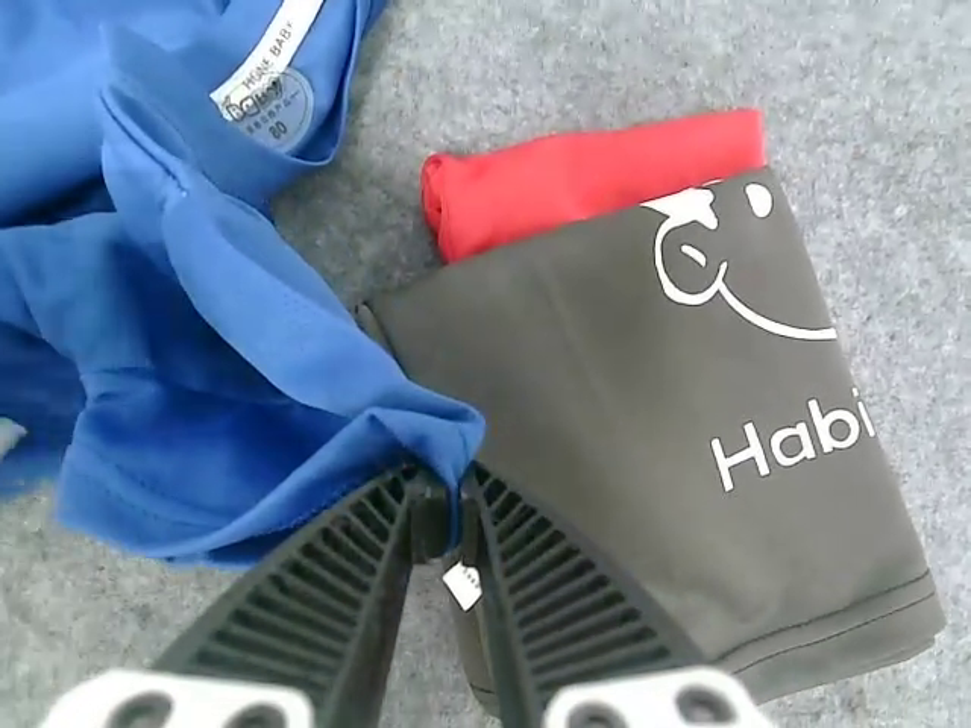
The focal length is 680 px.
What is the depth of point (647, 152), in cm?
26.8
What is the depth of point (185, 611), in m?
0.236
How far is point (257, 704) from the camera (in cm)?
7.0
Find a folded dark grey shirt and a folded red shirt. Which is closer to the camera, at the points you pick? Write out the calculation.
Folded dark grey shirt: pixel (653, 455), depth ≈ 21.5 cm
Folded red shirt: pixel (590, 176), depth ≈ 25.8 cm
Depths: 21.5 < 25.8
Closer: folded dark grey shirt
